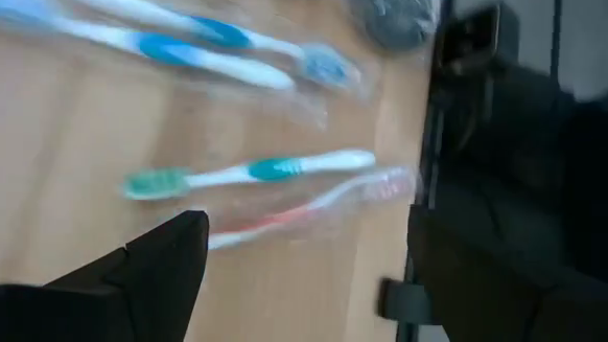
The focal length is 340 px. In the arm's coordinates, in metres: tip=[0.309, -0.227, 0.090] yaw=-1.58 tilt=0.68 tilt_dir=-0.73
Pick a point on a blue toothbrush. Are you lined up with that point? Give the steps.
Blue toothbrush: at (17, 5)
Where the gripper would land if it went straight down: (215, 212)
Error right in the picture ≈ -0.102 m
Error up in the picture ≈ 0.099 m
Picture right, in the arm's axes = (cos(yaw), sin(yaw)) = (cos(-1.58), sin(-1.58)) = (-0.009, -1.000)
Picture up, in the arm's axes = (-sin(yaw), cos(yaw)) = (1.000, -0.009)
Move = error right × picture right + error up × picture up = -0.102 × (-0.009, -1.000) + 0.099 × (1.000, -0.009) = (0.100, 0.101) m
Goal = tip + move = (0.309, -0.227) + (0.100, 0.101) = (0.409, -0.126) m
Length of the move = √(0.100² + 0.101²) = 0.142 m
Lined up (within 0.02 m)? 0.142 ≥ 0.02, so no
